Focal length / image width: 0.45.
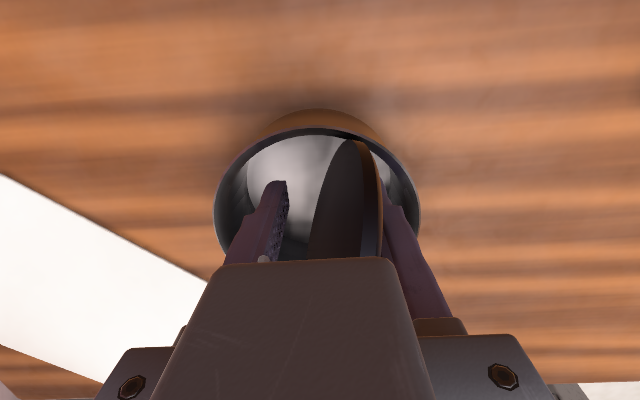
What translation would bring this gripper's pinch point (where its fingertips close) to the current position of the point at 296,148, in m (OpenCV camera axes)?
(-0.018, -0.030, 0.036)

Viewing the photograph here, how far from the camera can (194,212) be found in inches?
9.21

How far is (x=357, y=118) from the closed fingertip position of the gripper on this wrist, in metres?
0.06

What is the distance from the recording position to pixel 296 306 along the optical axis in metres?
0.04

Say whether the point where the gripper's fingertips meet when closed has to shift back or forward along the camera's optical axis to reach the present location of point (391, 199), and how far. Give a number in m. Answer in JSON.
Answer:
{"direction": "forward", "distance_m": 0.041}

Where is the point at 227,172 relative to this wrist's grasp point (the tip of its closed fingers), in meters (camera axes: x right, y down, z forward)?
(-0.049, -0.009, -0.017)

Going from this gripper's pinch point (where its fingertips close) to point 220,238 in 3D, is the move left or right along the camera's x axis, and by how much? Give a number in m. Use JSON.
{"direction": "left", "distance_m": 0.060}

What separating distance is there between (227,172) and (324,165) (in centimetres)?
7.7

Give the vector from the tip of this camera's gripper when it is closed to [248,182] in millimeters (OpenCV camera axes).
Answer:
(-54, -8, 48)

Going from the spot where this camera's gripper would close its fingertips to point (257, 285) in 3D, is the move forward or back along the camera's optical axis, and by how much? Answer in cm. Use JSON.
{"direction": "back", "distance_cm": 12.3}

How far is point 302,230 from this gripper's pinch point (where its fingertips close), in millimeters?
75

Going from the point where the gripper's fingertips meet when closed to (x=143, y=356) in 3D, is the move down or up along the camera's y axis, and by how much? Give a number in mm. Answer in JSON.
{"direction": "down", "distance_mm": 37}

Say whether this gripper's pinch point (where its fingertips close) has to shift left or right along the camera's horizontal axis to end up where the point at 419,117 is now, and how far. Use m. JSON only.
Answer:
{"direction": "right", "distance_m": 0.064}

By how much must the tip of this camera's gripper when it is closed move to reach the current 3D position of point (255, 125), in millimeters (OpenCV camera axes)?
(-46, -45, 33)

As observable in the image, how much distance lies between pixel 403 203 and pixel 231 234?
0.10 meters

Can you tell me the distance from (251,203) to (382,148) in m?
0.12

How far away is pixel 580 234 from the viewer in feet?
0.78

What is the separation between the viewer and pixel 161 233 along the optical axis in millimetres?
244

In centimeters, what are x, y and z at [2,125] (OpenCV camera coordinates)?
(-21.8, -5.1, 20.4)

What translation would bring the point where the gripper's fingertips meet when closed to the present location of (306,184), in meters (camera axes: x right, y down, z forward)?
(-0.012, -0.006, 0.048)
